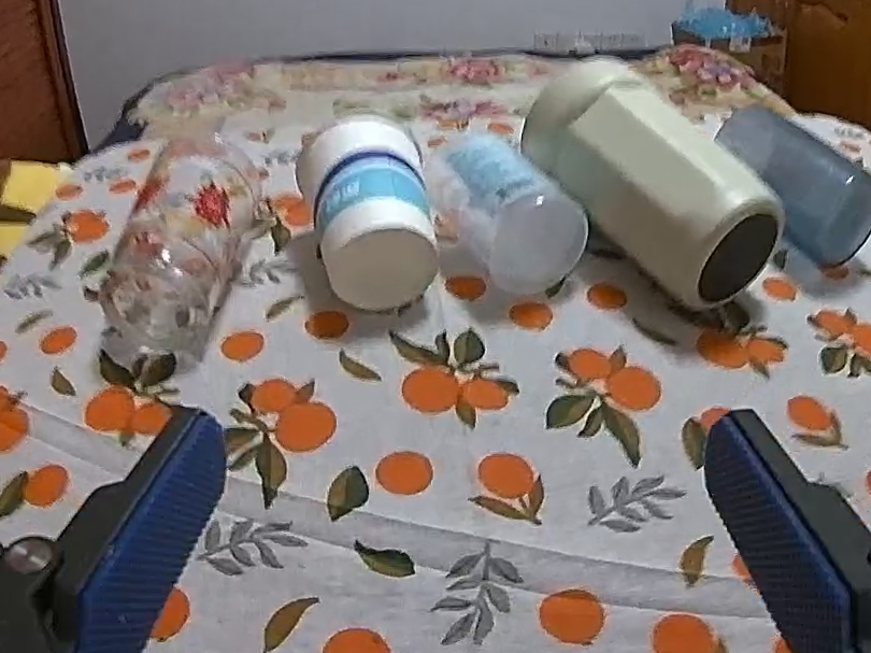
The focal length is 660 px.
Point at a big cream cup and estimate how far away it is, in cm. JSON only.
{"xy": [653, 195], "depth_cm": 30.1}
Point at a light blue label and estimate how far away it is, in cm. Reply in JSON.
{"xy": [489, 171], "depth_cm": 32.5}
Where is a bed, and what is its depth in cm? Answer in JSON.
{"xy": [473, 595], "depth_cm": 19.1}
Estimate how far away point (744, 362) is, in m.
0.286
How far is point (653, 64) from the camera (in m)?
1.524
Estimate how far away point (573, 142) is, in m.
0.342
